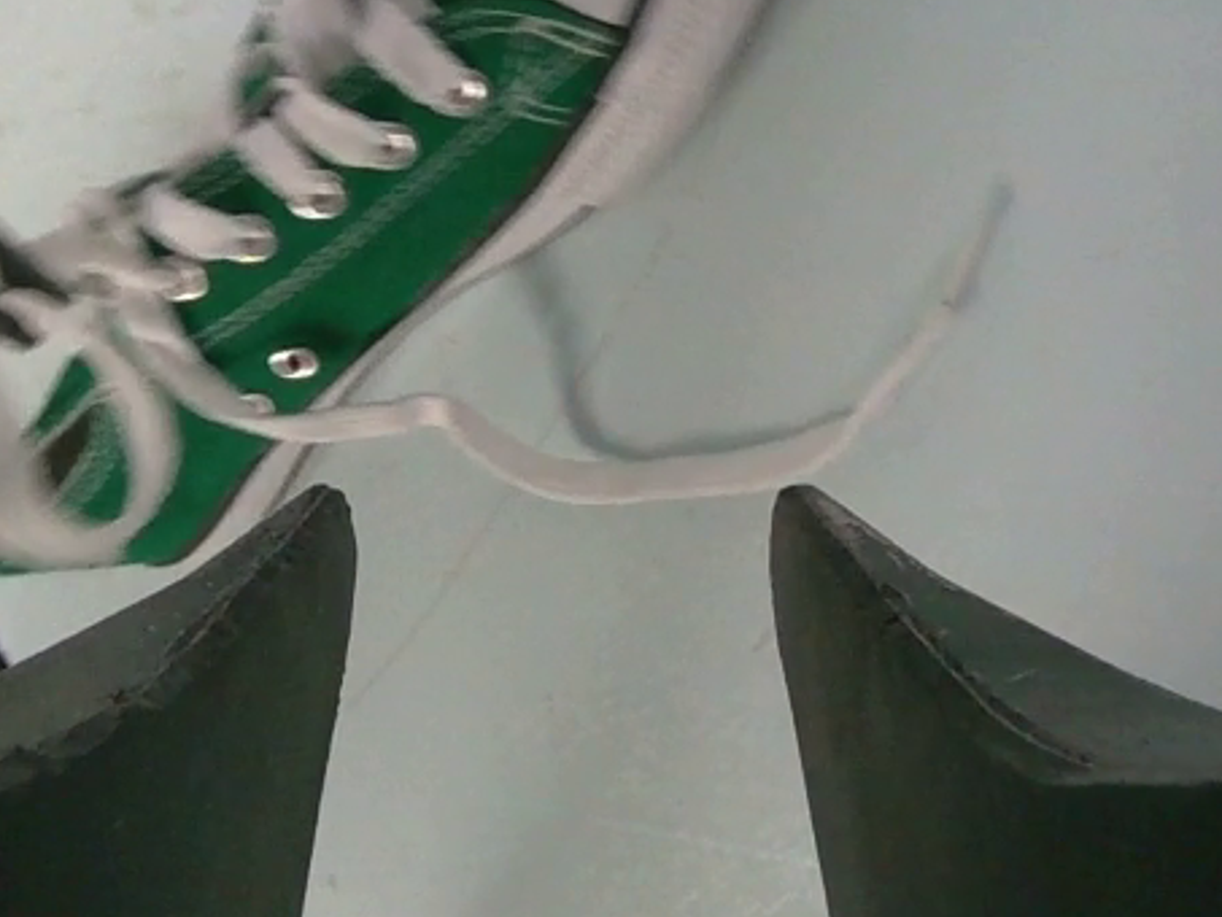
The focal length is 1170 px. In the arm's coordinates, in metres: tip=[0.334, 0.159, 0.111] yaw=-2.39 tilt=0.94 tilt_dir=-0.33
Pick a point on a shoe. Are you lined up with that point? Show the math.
Shoe: pixel (508, 9)
Going straight down, the gripper lands at: (831, 415)
Error right in the image ≈ -0.042 m
Error up in the image ≈ 0.077 m
Image right, in the arm's axes = (cos(yaw), sin(yaw)) = (cos(-2.39), sin(-2.39)) = (-0.731, -0.683)
Image up, in the arm's axes = (-sin(yaw), cos(yaw)) = (0.683, -0.731)
Move = error right × image right + error up × image up = -0.042 × (-0.731, -0.683) + 0.077 × (0.683, -0.731) = (0.083, -0.028) m
Target = tip + move = (0.334, 0.159) + (0.083, -0.028) = (0.417, 0.131) m
Distance to move = √(0.083² + (-0.028)²) = 0.088 m
Lined up (within 0.02 m)? 0.088 ≥ 0.02, so no
